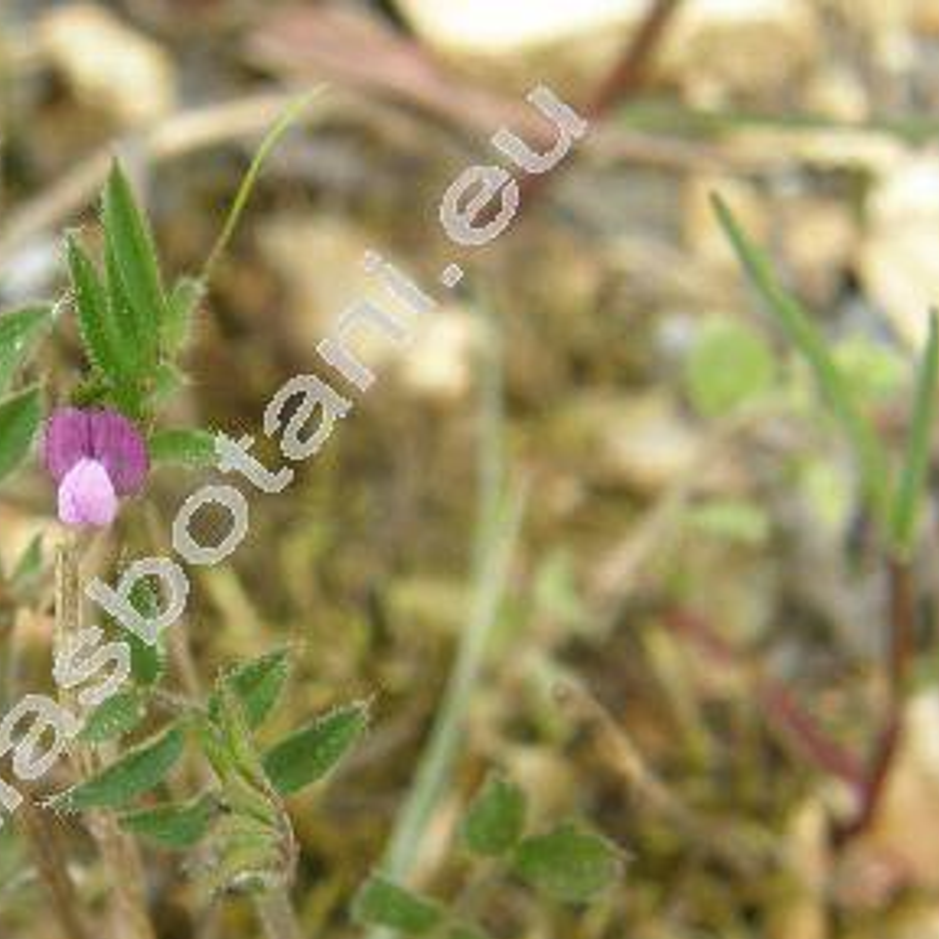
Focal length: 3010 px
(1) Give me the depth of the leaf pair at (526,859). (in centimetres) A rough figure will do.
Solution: About 19 centimetres
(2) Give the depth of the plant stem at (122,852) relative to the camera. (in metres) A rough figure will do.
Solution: About 0.19 metres
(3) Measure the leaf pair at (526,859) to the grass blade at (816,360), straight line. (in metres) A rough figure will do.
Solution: About 0.04 metres
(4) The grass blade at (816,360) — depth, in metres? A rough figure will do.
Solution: About 0.21 metres
